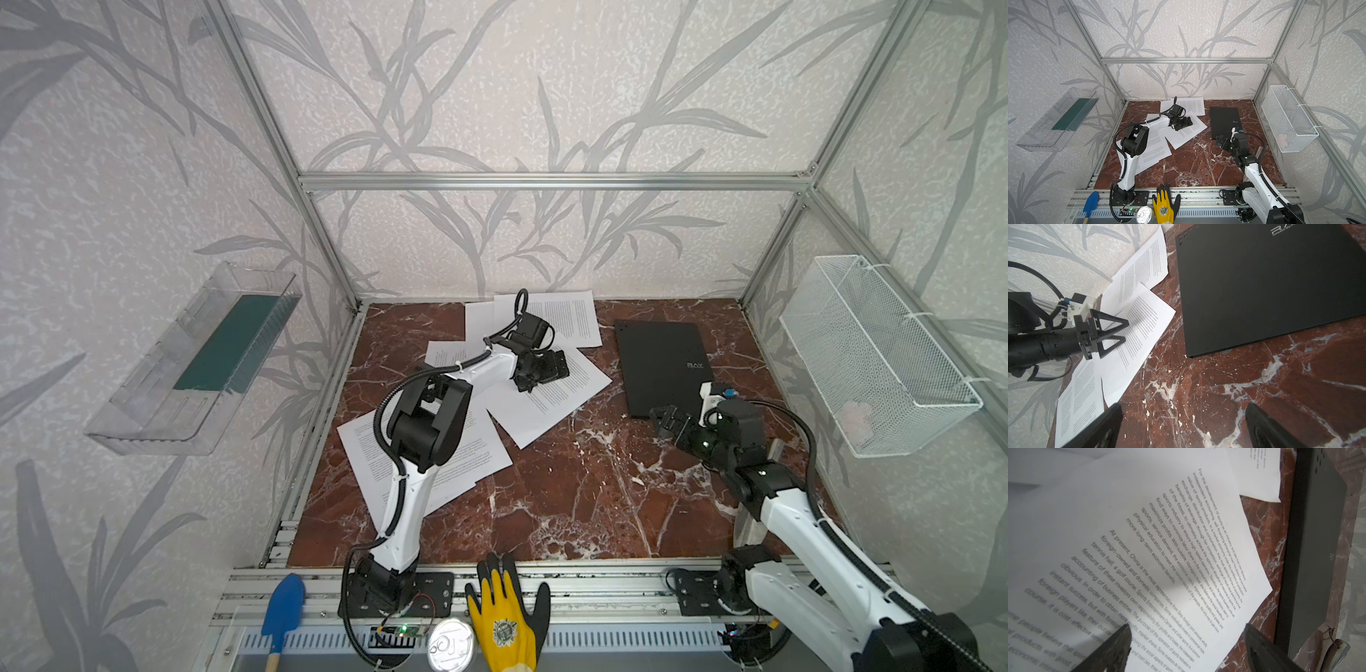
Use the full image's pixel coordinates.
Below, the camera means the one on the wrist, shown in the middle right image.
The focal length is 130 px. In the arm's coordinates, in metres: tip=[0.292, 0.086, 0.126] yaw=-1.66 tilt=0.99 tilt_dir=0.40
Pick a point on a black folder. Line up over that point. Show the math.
Black folder: pixel (1260, 281)
Going straight down, the gripper lands at: (1227, 398)
Error right in the image ≈ 0.072 m
Error up in the image ≈ 0.157 m
Image right, in the arm's axes = (cos(yaw), sin(yaw)) = (cos(-1.66), sin(-1.66)) = (-0.089, -0.996)
Image up, in the arm's axes = (-sin(yaw), cos(yaw)) = (0.996, -0.089)
Move = error right × image right + error up × image up = 0.072 × (-0.089, -0.996) + 0.157 × (0.996, -0.089) = (0.150, -0.086) m
New position = tip + move = (0.292, 0.086) + (0.150, -0.086) = (0.442, 0.000) m
Distance to move = √(0.150² + (-0.086)²) = 0.173 m
Lined up already (within 0.02 m)? 0.173 ≥ 0.02, so no
